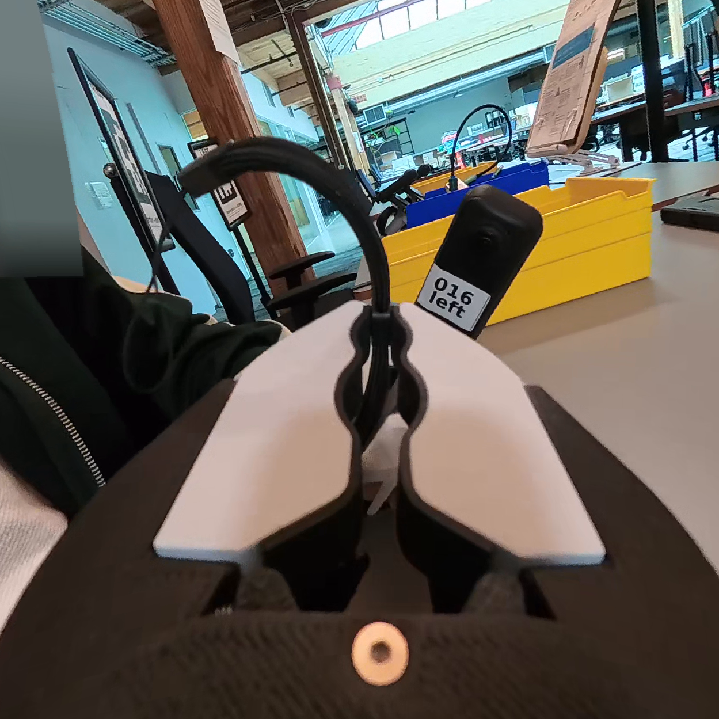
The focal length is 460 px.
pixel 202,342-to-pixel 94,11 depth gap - 3751 mm
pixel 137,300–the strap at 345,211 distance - 346 mm
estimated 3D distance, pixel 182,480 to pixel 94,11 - 5691 mm
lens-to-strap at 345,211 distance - 112 mm
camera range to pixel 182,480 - 77 mm
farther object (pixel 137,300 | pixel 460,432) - Pixel 137,300
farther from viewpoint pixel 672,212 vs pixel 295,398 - Pixel 672,212
